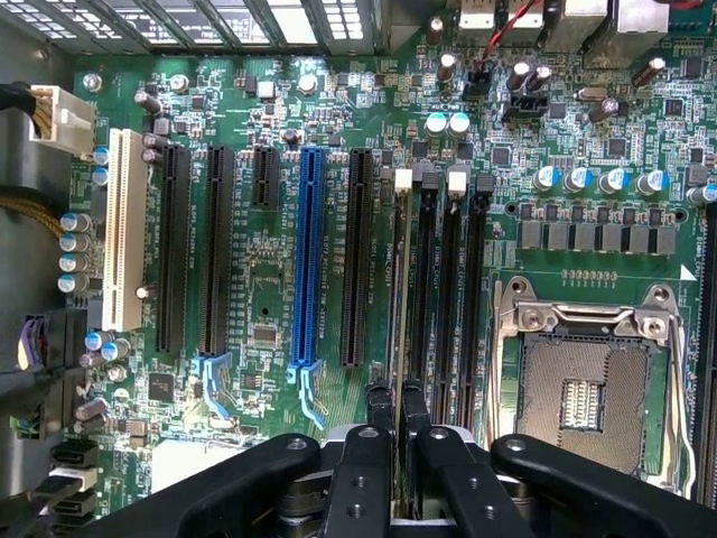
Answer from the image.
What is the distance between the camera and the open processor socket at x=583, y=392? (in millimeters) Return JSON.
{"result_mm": 179}

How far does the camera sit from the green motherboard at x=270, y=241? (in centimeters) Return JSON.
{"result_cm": 19.3}

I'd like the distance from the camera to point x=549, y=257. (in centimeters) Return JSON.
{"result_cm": 18.1}

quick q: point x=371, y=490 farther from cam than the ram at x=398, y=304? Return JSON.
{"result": false}

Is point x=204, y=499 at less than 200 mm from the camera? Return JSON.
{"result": true}

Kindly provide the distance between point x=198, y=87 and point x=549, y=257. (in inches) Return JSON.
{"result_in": 6.6}

